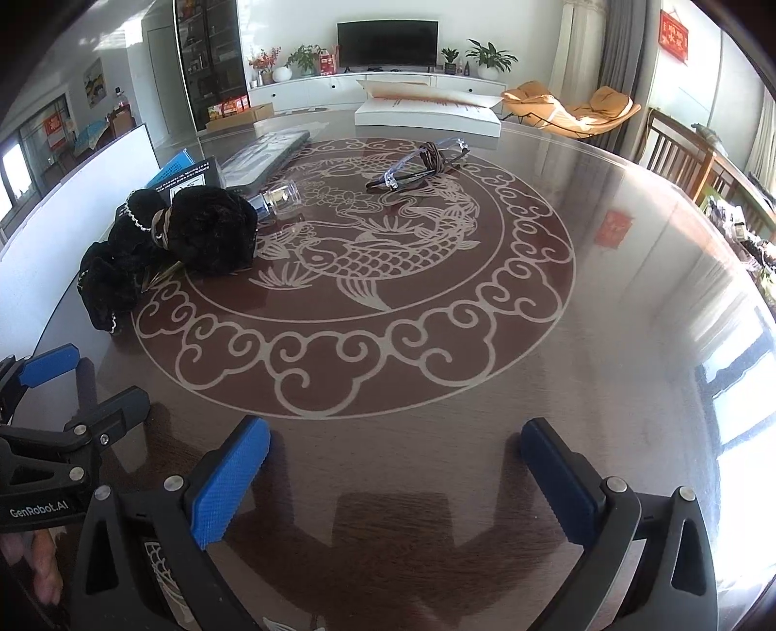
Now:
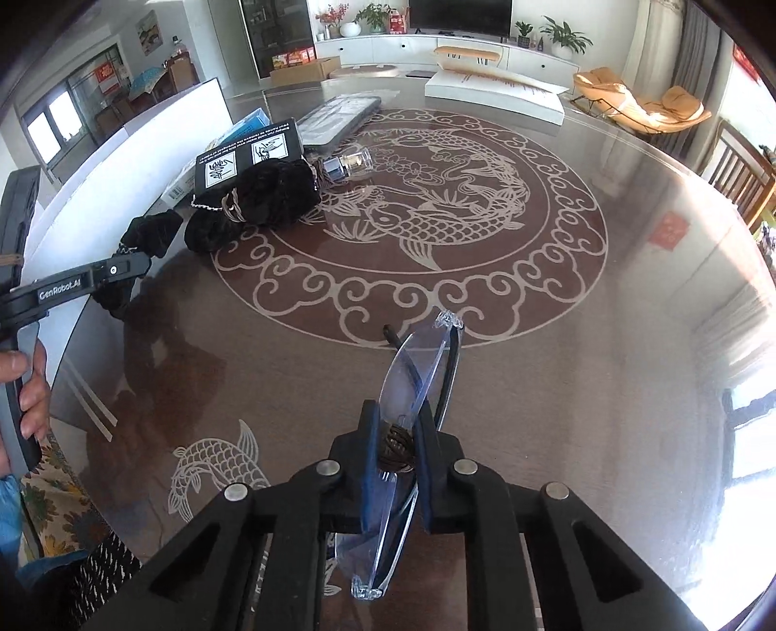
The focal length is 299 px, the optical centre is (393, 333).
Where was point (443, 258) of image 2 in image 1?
[390, 294]
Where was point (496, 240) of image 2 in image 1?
[450, 265]
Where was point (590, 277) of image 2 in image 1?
[563, 287]
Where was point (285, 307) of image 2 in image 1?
[210, 378]
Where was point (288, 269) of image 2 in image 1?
[212, 330]
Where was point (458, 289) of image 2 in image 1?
[415, 329]
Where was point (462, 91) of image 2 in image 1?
[394, 115]
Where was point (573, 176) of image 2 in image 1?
[522, 185]
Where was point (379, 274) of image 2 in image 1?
[316, 325]
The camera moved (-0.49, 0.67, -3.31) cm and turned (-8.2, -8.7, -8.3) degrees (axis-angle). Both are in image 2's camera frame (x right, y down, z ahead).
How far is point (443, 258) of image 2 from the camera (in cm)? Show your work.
Same point in image 1: (390, 294)
Lens distortion: small
Corrected for the turn = (390, 294) rotated by (8.2, 8.7, 8.3) degrees = (445, 252)
Disparity in y = 252 - 258 = -6 px, too small to triangulate
Estimated depth: about 18.0 cm
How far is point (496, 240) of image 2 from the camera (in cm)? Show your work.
Same point in image 1: (450, 265)
Lens distortion: too large to triangulate
Estimated depth: about 18.6 cm
